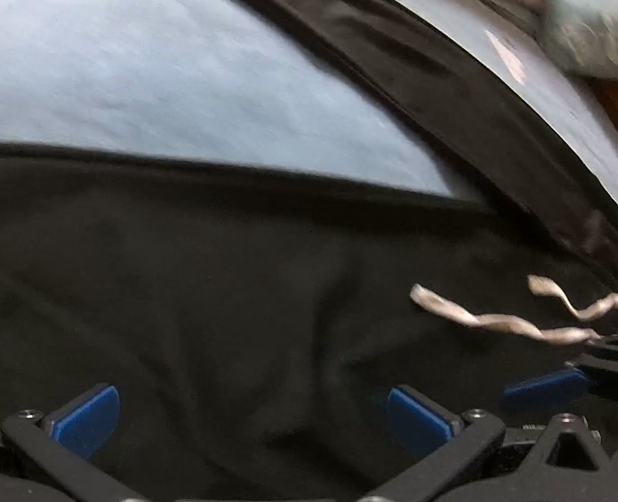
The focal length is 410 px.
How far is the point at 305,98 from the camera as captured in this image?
28.3cm

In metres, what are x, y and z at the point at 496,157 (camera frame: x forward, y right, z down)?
(0.369, 0.185, -0.093)

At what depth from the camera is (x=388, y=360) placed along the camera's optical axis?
0.21m

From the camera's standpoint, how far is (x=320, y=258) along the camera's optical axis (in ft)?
0.72

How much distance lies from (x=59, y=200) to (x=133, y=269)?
1.97 inches

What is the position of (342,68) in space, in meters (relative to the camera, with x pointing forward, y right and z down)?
(0.326, 0.032, -0.155)

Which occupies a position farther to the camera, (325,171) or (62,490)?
(325,171)

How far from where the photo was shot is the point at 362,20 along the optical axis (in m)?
0.39

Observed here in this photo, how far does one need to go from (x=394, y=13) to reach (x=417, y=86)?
0.14m

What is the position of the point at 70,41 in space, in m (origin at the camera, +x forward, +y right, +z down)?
(0.218, -0.153, -0.147)

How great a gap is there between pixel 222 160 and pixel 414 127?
0.18 metres

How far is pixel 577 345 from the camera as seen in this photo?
11.91 inches

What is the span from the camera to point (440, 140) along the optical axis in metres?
0.32

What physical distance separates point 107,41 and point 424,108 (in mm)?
266

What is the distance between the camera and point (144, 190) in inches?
7.42

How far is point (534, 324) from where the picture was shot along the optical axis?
0.28m

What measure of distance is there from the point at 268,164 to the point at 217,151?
3.1 centimetres

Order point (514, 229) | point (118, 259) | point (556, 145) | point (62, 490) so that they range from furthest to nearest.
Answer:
point (556, 145) → point (514, 229) → point (118, 259) → point (62, 490)

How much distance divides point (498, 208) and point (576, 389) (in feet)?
0.57

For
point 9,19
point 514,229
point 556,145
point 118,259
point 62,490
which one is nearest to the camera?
point 62,490

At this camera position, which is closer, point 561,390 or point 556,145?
point 561,390

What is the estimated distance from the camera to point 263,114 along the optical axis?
256mm

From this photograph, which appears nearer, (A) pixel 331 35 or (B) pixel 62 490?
(B) pixel 62 490
